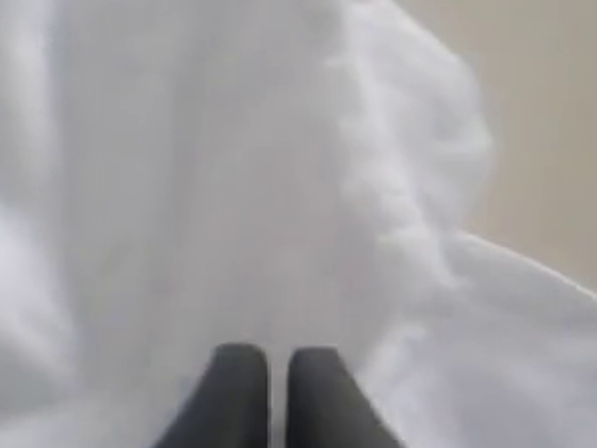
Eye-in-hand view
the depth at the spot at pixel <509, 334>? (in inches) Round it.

about 9 inches

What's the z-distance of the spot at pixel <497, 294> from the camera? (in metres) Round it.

about 0.22 metres

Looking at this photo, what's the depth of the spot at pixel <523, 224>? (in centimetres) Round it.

about 22 centimetres

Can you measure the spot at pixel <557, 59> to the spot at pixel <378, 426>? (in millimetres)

about 161 millimetres

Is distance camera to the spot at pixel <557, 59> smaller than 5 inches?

no

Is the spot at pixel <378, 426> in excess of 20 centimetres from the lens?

no

